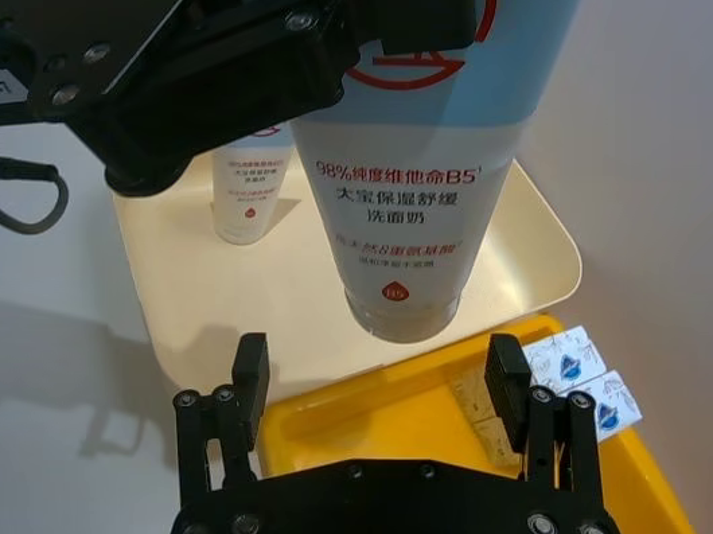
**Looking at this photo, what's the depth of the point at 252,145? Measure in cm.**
about 37.0 centimetres

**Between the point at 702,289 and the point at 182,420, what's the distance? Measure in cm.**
about 35.9 centimetres

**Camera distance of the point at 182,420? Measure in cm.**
about 14.4 centimetres

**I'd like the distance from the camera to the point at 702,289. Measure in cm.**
about 36.2 centimetres

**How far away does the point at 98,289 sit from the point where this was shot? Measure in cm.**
about 40.5 centimetres

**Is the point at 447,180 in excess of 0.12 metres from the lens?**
yes

